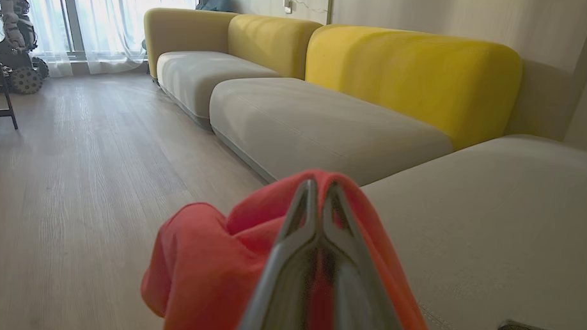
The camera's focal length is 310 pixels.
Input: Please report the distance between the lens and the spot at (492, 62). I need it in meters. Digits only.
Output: 1.044
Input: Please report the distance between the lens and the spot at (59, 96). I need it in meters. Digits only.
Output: 2.497
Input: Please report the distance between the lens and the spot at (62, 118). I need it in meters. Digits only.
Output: 2.051
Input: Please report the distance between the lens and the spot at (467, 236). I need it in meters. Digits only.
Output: 0.516
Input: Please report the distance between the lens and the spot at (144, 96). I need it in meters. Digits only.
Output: 2.562
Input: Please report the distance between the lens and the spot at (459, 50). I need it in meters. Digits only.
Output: 1.113
